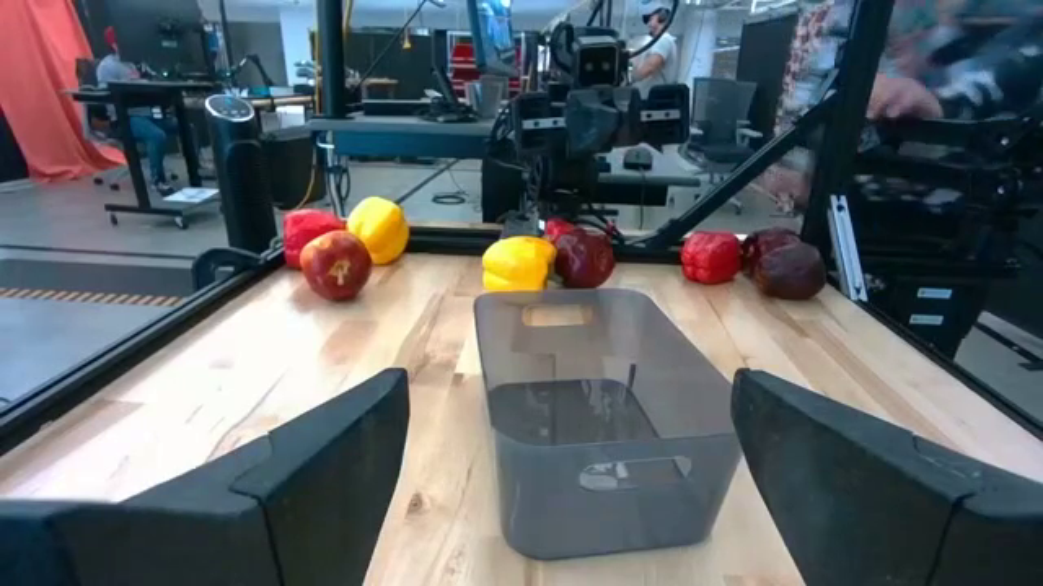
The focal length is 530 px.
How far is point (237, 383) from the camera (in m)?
0.431
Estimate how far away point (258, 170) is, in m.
1.554
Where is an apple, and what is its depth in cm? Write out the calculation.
Position in the image: (334, 254)
Opposite edges: (321, 235), (353, 297)
Size in the image = √((353 - 321)² + (297 - 235)²) = 70 px
Physical size ≈ 7.6 cm
Distance = focal length × physical size / size in the image = 530 × 7.6 / 70 = 57.5 cm
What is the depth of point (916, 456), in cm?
6.8
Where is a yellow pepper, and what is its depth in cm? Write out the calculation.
Position in the image: (378, 227)
Opposite edges: (360, 202), (401, 253)
Size in the image = √((401 - 360)² + (253 - 202)²) = 65 px
Physical size ≈ 8.7 cm
Distance = focal length × physical size / size in the image = 530 × 8.7 / 65 = 70.9 cm
